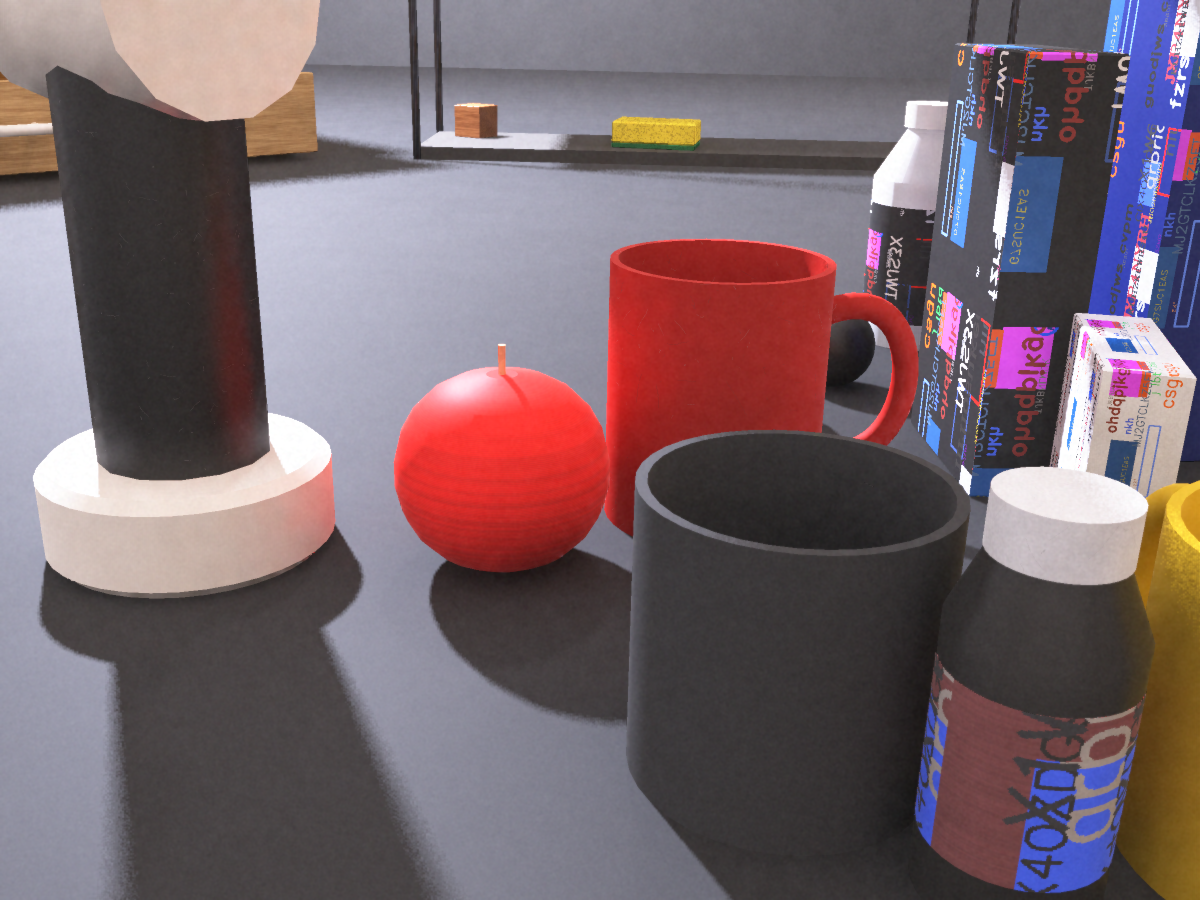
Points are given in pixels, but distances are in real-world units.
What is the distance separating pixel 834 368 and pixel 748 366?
0.210 meters

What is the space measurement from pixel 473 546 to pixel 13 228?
2.571 ft

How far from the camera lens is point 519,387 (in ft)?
1.312

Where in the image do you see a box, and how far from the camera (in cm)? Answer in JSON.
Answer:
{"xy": [1012, 249], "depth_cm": 46.0}

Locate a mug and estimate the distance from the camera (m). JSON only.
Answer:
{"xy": [729, 349], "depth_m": 0.413}

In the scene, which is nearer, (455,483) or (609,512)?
(455,483)

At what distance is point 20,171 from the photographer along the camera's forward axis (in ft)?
4.031

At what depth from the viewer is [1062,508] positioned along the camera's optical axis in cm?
23.7

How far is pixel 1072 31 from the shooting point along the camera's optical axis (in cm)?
329.3

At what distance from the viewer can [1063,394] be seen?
0.463 m

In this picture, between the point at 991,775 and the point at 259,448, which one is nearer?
the point at 991,775

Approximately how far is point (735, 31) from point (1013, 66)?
3.045m

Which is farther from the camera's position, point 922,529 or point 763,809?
point 922,529

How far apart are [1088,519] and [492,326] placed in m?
0.537

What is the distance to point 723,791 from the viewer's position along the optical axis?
0.284m

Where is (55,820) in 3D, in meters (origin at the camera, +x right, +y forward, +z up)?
(-0.131, 0.292, -0.089)

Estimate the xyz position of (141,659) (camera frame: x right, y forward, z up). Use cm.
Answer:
(-13.7, 36.3, -6.3)

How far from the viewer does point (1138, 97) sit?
0.514m

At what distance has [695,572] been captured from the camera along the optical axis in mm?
271
